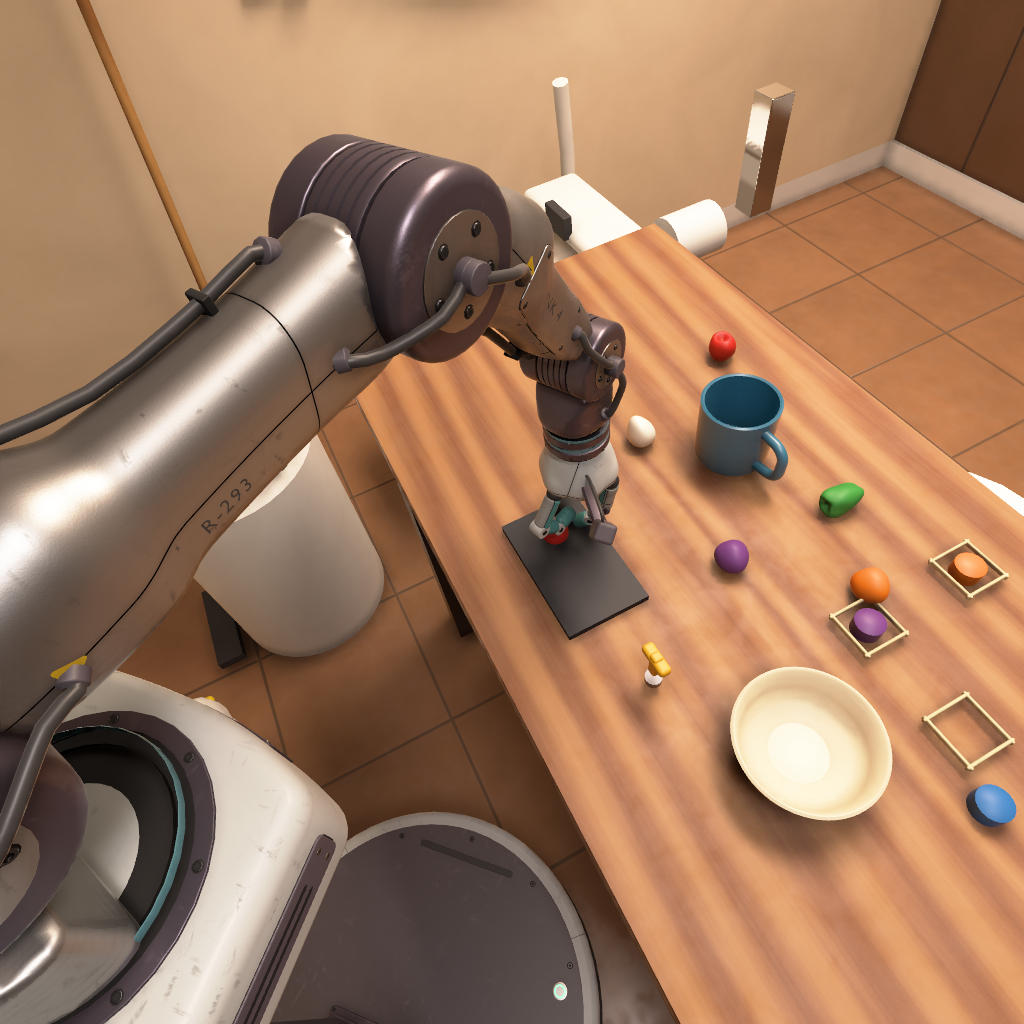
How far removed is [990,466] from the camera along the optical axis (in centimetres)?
166.1

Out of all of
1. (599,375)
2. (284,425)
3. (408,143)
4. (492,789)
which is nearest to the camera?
(284,425)

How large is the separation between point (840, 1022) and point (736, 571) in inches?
13.85

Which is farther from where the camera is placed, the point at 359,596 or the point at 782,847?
the point at 359,596

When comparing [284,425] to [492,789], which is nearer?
[284,425]

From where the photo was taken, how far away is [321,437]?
198.1 centimetres

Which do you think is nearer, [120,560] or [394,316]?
[120,560]

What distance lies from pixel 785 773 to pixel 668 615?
0.170 m

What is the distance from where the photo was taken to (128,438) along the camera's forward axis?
231mm

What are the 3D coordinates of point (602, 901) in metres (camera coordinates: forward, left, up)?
(1.204, -0.164, -0.706)

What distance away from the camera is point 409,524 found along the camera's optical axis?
175.4 cm

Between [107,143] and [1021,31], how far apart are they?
2478mm

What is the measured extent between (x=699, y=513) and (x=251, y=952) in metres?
0.564

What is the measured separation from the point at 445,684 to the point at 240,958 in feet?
3.977

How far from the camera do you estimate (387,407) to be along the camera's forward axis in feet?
2.842

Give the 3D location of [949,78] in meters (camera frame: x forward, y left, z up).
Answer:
(2.171, -1.429, 1.416)

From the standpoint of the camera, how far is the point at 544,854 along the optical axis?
49.56 inches

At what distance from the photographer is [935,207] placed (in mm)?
2315

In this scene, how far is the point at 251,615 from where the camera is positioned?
139.6 cm

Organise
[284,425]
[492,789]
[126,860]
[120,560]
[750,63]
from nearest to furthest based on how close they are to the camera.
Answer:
[120,560], [284,425], [126,860], [492,789], [750,63]

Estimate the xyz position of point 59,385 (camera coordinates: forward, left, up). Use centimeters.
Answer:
(170.8, 116.4, 32.5)

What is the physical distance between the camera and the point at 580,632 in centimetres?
64.4

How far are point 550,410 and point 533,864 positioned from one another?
0.801 metres
